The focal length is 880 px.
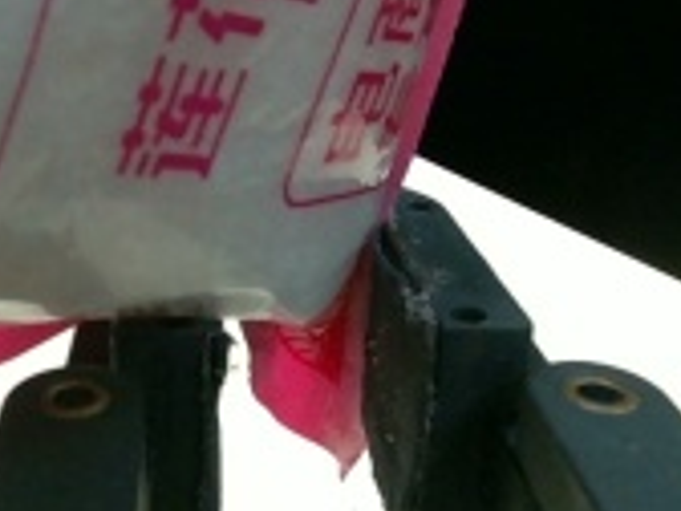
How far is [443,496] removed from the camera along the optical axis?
8.2 cm

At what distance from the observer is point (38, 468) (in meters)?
0.061

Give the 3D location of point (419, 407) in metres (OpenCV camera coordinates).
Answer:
(0.006, 0.013, 0.079)

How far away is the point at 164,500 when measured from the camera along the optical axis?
8.2cm

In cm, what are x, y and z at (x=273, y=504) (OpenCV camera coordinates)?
(-1.6, 5.5, 19.8)

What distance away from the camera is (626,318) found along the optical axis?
0.318 m

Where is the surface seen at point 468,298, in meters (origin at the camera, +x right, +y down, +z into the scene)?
(0.011, 0.004, 0.079)

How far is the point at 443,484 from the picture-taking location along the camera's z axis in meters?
0.082

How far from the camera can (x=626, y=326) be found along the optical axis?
313 millimetres

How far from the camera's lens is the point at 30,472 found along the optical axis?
6.1 cm

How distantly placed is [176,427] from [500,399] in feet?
0.093

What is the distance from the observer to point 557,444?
0.070 m

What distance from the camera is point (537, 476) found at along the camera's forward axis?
73 mm

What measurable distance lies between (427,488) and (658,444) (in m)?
0.021
